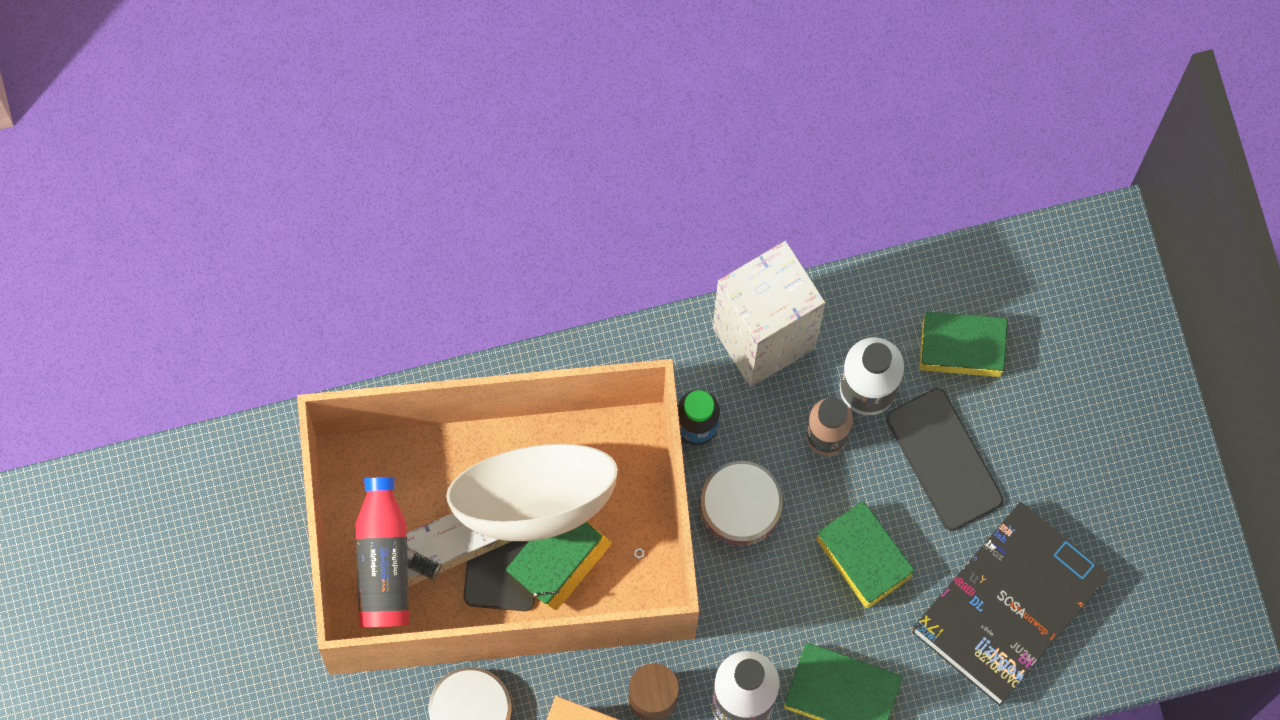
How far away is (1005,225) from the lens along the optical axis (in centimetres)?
434.2

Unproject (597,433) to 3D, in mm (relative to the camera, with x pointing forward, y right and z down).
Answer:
(4284, -45, 77)

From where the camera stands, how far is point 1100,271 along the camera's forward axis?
4332mm

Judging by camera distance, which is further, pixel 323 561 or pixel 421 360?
pixel 421 360

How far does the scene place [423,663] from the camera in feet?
13.83

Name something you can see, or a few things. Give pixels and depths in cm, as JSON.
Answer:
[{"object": "sponge", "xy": [558, 562], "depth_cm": 419.2}]

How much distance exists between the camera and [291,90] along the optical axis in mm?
5200

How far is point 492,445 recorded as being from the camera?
14.042ft

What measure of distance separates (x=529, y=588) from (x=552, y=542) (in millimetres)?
53

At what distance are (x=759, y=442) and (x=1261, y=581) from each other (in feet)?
1.77

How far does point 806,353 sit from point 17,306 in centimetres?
126.8

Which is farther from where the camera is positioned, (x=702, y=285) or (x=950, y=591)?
(x=702, y=285)

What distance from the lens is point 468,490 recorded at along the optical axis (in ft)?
13.76

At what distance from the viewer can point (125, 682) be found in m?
4.22

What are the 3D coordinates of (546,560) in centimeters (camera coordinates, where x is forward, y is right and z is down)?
(419.7, -9.6, 20.6)

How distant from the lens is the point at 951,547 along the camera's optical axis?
4.26 meters

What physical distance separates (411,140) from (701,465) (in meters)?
1.05

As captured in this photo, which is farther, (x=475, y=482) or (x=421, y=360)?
(x=421, y=360)
